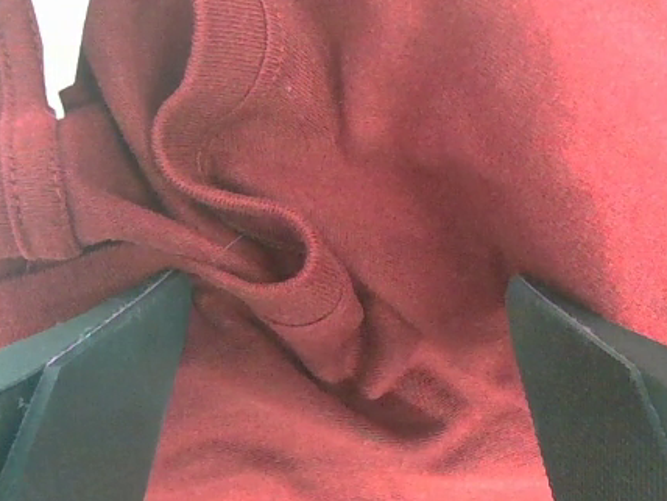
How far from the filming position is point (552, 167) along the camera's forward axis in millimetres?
110

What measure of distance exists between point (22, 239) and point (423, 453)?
0.100m

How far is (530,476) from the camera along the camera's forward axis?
15.5 centimetres

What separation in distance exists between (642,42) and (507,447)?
0.097 metres

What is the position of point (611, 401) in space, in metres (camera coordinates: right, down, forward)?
(0.041, 0.022, 0.091)

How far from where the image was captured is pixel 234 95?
11.3 cm

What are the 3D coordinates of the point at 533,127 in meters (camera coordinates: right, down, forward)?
(0.037, -0.023, 0.110)

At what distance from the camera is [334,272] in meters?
0.128

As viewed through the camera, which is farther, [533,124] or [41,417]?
[533,124]

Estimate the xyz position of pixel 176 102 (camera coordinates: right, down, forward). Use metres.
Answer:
(-0.028, -0.027, 0.109)

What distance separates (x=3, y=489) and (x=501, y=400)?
0.353 ft

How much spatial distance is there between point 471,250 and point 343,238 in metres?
0.028

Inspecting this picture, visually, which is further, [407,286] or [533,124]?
[407,286]

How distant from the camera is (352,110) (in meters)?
0.124

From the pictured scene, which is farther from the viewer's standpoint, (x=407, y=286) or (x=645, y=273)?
(x=407, y=286)

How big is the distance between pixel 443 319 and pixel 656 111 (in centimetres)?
6.2

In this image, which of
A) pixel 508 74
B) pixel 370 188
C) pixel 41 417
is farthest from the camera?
pixel 370 188

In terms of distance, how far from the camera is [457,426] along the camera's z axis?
0.484ft

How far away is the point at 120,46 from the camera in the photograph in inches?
4.46

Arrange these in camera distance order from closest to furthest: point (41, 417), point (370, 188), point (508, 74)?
point (41, 417) < point (508, 74) < point (370, 188)

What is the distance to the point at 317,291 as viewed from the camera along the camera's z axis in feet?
0.412

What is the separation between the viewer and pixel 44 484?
0.085 meters

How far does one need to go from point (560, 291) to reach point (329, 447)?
0.220ft
